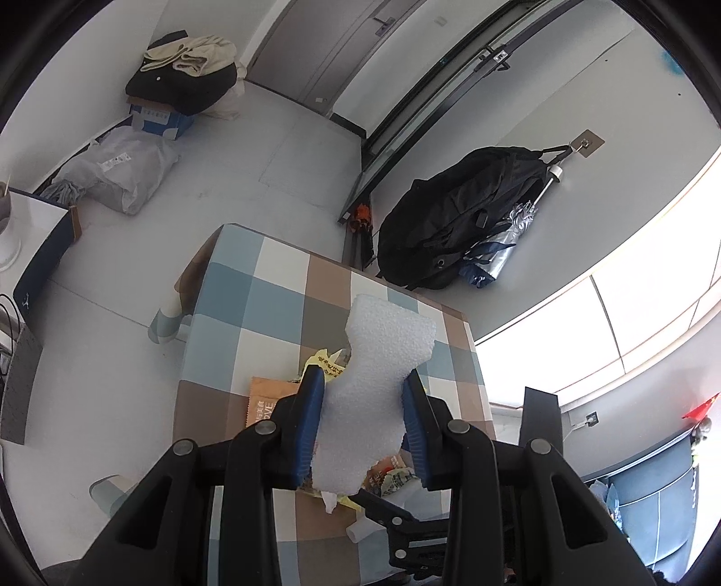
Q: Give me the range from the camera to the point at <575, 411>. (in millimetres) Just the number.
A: 1351
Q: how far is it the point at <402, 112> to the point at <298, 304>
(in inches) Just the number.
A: 81.0
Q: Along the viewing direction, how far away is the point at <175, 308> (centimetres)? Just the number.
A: 38.0
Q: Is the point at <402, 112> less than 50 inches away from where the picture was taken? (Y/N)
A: N
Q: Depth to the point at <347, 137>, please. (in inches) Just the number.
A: 76.5
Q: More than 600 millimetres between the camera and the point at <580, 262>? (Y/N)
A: N
